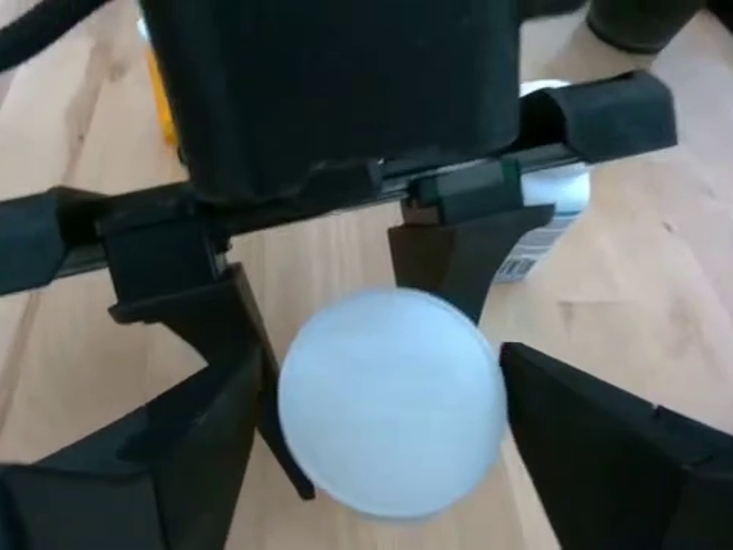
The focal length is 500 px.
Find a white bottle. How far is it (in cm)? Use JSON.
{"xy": [558, 185], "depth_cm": 19.1}
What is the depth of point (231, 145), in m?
0.062
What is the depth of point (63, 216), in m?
0.106
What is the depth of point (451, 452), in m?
0.093
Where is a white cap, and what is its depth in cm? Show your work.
Position in the image: (391, 391)
Edge pixels: (281, 419), (504, 391)
Span in pixels = √((504 - 281)² + (419 - 391)²) = 225 px
Real span ≈ 4.5 cm
Depth = focal length × real span / span in pixels = 500 × 4.5 / 225 = 10.0 cm
